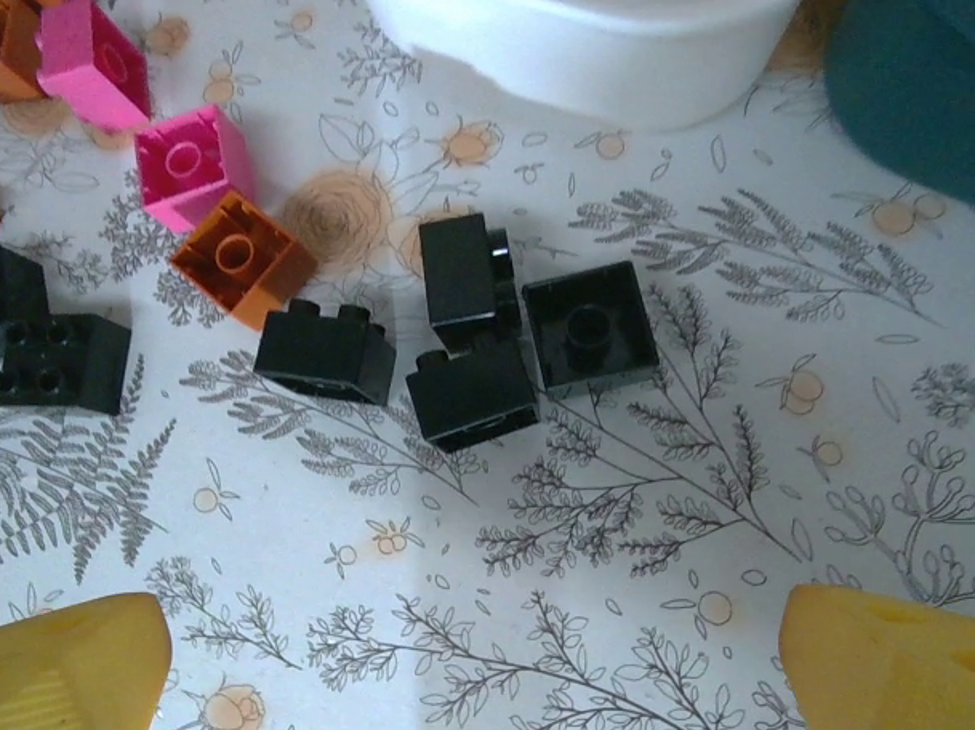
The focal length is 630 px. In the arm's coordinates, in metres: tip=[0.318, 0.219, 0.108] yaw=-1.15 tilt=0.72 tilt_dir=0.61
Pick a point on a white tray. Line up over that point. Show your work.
White tray: at (591, 48)
Where the gripper would land: (524, 589)
Gap right in the image ≈ 0.028 m
Gap up in the image ≈ 0.138 m
Image right, in the arm's axes = (cos(yaw), sin(yaw)) = (cos(-1.15), sin(-1.15)) = (0.408, -0.913)
Image up, in the arm's axes = (-sin(yaw), cos(yaw)) = (0.913, 0.408)
Move = gap right × image right + gap up × image up = 0.028 × (0.408, -0.913) + 0.138 × (0.913, 0.408) = (0.137, 0.031) m
Goal = tip + move = (0.318, 0.219) + (0.137, 0.031) = (0.455, 0.250) m
Length of the move = √(0.137² + 0.031²) = 0.140 m
Lined up already (within 0.02 m)? 0.140 ≥ 0.02, so no
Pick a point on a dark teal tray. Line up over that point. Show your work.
Dark teal tray: at (911, 82)
Where the gripper would land: (524, 589)
Gap right in the image ≈ 0.104 m
Gap up in the image ≈ 0.119 m
Image right, in the arm's axes = (cos(yaw), sin(yaw)) = (cos(-1.15), sin(-1.15)) = (0.408, -0.913)
Image up, in the arm's axes = (-sin(yaw), cos(yaw)) = (0.913, 0.408)
Move = gap right × image right + gap up × image up = 0.104 × (0.408, -0.913) + 0.119 × (0.913, 0.408) = (0.151, -0.046) m
Goal = tip + move = (0.318, 0.219) + (0.151, -0.046) = (0.469, 0.173) m
Length of the move = √(0.151² + (-0.046)²) = 0.158 m
Lined up already (within 0.02 m)? 0.158 ≥ 0.02, so no
